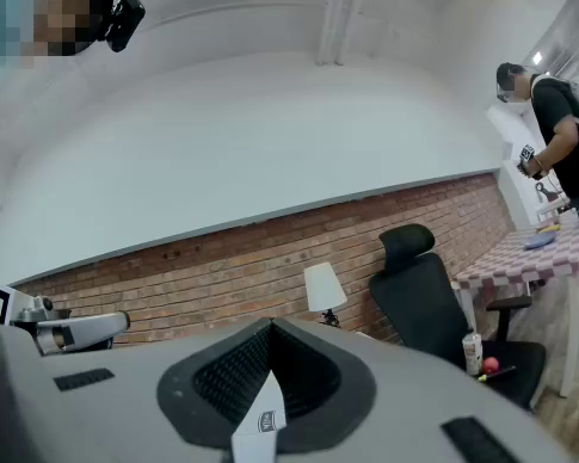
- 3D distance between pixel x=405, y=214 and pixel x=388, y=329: 0.71m
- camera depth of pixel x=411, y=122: 1.18m
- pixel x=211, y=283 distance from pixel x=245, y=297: 0.19m
